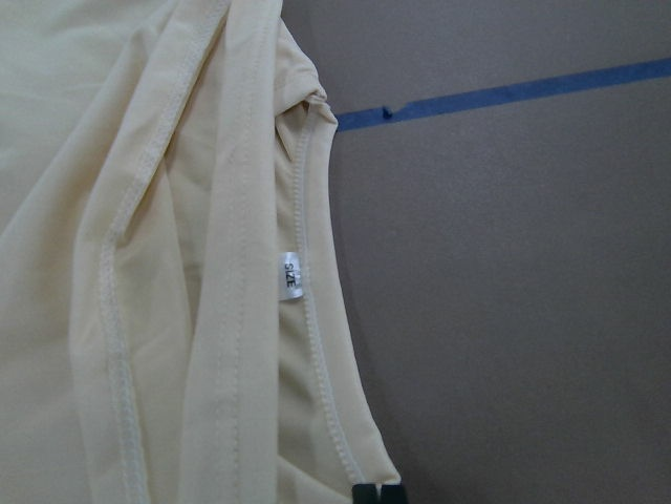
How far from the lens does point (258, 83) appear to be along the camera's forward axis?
0.212 meters

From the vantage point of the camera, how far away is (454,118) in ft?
0.744

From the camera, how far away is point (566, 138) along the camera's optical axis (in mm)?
217

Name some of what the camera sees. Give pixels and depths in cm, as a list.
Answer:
- label (289, 276): 19.4 cm

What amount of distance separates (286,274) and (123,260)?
7.2 cm

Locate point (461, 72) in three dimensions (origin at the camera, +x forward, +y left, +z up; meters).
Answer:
(0.237, -0.061, 0.087)

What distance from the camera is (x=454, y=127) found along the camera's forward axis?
0.225 m

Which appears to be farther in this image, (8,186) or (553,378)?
(8,186)

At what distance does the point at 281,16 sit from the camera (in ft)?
0.871

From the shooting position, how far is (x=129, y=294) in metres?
0.202

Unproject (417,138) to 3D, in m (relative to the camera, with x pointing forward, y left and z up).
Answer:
(0.224, -0.037, 0.052)

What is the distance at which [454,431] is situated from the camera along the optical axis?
0.174 meters

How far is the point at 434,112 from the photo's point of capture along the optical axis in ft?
0.752

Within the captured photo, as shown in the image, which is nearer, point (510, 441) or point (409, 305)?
point (510, 441)

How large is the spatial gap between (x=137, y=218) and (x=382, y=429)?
13.6 centimetres

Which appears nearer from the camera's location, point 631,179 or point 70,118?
point 631,179

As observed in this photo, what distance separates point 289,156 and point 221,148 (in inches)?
1.20

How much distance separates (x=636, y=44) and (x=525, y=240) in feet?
0.397
